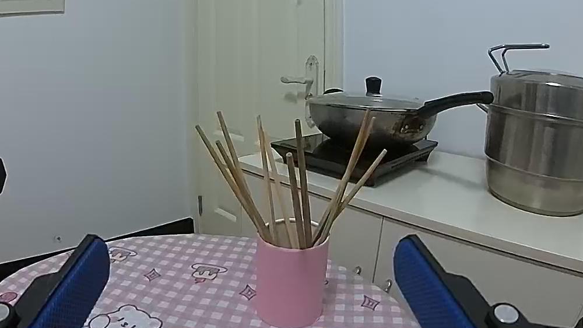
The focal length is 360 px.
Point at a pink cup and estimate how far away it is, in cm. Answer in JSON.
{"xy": [292, 276], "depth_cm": 33.8}
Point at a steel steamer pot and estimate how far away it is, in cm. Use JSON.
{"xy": [551, 132], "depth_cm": 42.4}
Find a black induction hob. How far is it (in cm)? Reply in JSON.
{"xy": [327, 158], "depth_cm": 68.9}
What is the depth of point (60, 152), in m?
1.478
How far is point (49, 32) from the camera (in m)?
1.360
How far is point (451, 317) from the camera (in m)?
0.073
